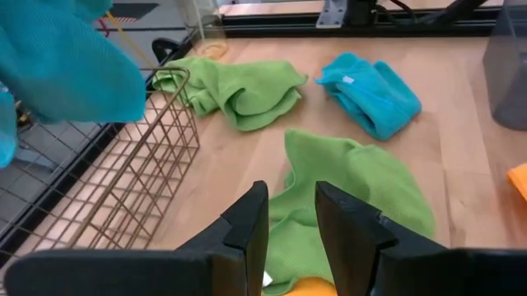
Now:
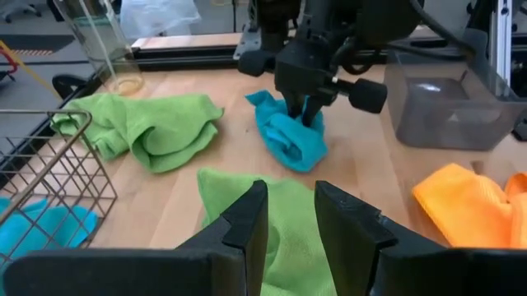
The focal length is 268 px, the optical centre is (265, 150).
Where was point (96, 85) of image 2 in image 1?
[187, 49]
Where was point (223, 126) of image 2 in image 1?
[306, 92]
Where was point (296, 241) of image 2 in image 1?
[384, 200]
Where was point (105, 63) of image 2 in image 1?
[196, 29]
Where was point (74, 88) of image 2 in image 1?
[168, 51]
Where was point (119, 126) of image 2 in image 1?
[211, 86]
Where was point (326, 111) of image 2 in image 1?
[414, 84]
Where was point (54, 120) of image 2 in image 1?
[157, 77]
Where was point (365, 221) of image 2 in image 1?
on the gripper
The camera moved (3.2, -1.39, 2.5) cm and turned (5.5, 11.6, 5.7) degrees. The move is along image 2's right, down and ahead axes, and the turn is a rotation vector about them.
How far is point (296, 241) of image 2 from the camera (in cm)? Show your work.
In image 1: (384, 200)
Lens distortion: small
With the camera's turn undone = (384, 200) rotated by (-5.5, -11.6, -5.7) degrees = (331, 214)
Disparity in x = 331 − 296 = 35 px
Pixels from centre = 331 − 265 = 66 px
Depth = (focal length × move right − pixels from centre × move ahead) ÷ disparity = (268 × 3.2 − 66 × 2.5) ÷ 35 = (857.6 − 165) ÷ 35 = 692.6 ÷ 35 = 19.8 cm
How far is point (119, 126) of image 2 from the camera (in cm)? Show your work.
In image 1: (211, 86)
Lens distortion: small
With the camera's turn undone = (211, 86) rotated by (-5.5, -11.6, -5.7) degrees = (148, 118)
Disparity in x = 148 − 119 = 29 px
Pixels from centre = 148 − 265 = -117 px
Depth = (focal length × move right − pixels from centre × move ahead) ÷ disparity = (268 × 3.2 − (-117) × 2.5) ÷ 29 = (857.6 − (-292.5)) ÷ 29 = 1150.1 ÷ 29 = 39.7 cm
